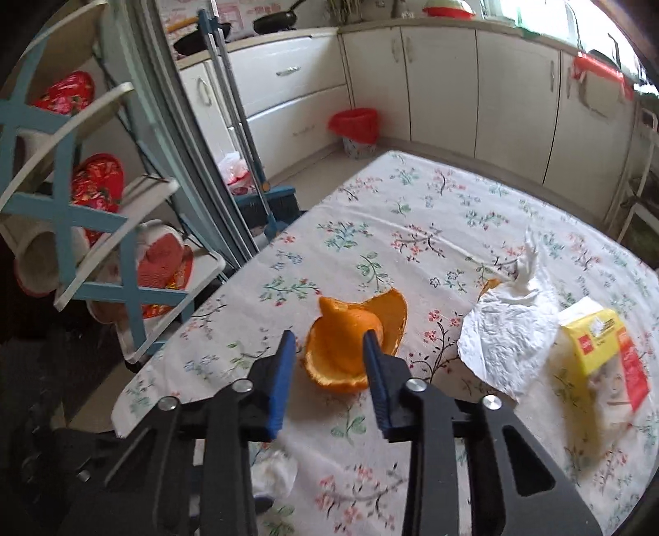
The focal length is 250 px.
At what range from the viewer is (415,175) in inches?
11.77

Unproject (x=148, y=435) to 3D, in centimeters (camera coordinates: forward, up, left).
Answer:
(4.9, -4.7, 5.3)

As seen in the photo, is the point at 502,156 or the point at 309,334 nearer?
the point at 309,334

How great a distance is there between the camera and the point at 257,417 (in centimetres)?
6.7

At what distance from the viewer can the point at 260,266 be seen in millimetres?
242

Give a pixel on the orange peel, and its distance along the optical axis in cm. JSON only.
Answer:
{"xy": [343, 351], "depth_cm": 14.9}

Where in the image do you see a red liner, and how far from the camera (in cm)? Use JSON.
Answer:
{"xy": [356, 128], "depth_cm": 110.1}

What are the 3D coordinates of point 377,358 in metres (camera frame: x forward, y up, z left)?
(0.094, -0.032, -0.019)

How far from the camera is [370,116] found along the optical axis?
3.530ft

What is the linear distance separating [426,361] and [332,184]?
1.089 m

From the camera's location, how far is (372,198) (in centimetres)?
28.0

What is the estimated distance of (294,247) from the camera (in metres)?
0.250

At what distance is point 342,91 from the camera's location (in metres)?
1.131

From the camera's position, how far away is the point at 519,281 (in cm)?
15.4

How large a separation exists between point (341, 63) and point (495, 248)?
140.4 centimetres

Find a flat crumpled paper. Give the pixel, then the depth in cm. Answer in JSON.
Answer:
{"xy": [506, 334], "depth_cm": 12.8}

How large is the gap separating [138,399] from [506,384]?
0.929 feet

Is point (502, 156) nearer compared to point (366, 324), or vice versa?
point (366, 324)

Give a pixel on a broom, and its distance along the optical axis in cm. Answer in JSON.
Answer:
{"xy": [268, 202], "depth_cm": 73.5}

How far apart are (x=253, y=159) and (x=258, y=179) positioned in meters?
0.059

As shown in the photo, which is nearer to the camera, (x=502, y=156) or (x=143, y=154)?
(x=143, y=154)
